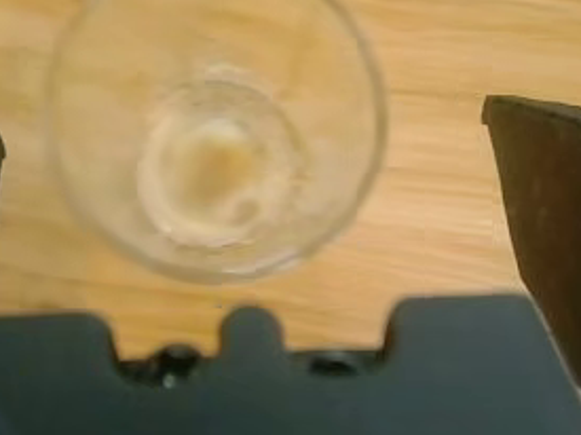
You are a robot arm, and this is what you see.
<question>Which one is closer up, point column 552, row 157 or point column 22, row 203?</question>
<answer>point column 552, row 157</answer>
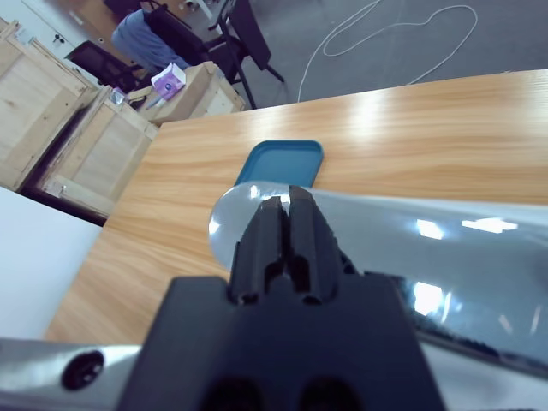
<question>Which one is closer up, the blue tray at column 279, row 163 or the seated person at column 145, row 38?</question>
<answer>the blue tray</answer>
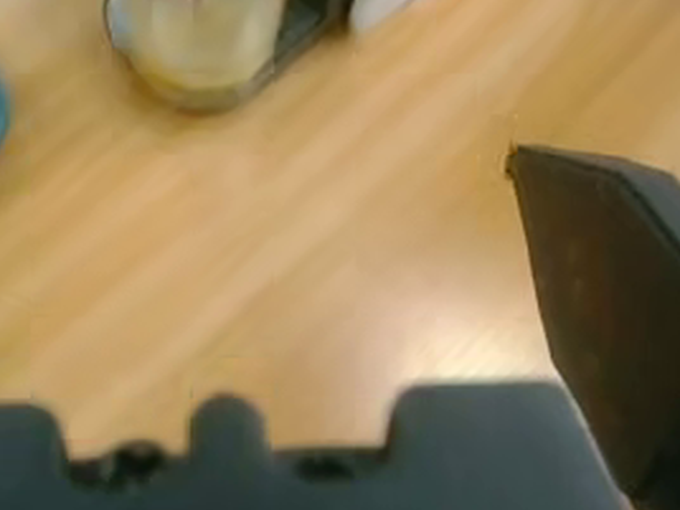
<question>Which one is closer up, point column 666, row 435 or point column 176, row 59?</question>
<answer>point column 666, row 435</answer>
